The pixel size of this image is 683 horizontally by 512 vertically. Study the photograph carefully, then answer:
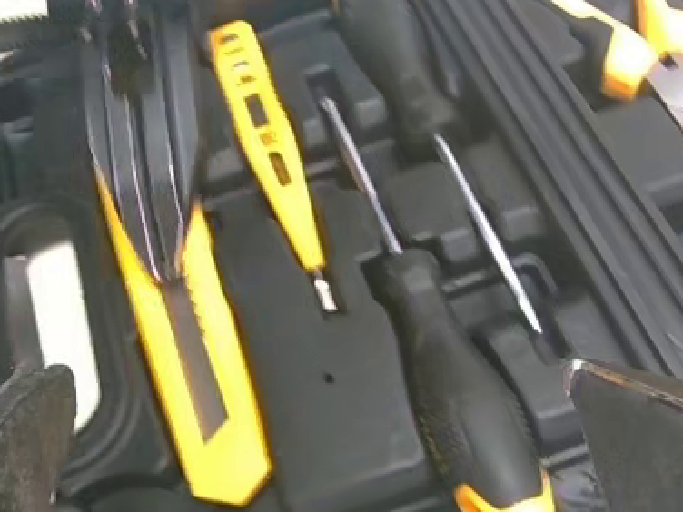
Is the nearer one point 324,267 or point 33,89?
point 324,267

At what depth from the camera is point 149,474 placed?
0.635 feet

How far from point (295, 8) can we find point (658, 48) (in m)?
0.126

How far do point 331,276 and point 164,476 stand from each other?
76mm

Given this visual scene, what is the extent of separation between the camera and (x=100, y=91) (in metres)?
0.215

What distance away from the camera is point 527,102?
0.765ft

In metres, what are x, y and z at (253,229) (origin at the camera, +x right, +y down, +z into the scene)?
(-0.029, -0.008, 0.228)

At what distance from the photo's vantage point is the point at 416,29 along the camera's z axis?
0.254 meters

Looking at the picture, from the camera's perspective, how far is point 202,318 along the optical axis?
207 millimetres

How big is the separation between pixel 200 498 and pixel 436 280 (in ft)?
0.299

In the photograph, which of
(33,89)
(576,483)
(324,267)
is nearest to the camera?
(576,483)

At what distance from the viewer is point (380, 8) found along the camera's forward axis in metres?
0.258

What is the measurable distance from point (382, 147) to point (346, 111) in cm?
1.8

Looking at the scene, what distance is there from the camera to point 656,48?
24.2 centimetres

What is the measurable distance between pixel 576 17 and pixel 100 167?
0.536 ft

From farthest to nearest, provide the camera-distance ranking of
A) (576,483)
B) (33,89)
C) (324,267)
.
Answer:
(33,89)
(324,267)
(576,483)

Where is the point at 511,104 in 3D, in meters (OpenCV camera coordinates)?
(0.052, -0.047, 0.232)

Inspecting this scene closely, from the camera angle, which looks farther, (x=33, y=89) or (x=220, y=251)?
(x=33, y=89)

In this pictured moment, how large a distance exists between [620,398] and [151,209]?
0.511 ft

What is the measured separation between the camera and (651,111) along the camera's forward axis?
23.1 cm

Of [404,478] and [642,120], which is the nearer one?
[404,478]

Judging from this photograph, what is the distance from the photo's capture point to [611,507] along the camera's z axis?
9.3cm

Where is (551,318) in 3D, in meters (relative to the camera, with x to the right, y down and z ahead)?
(0.057, 0.018, 0.203)
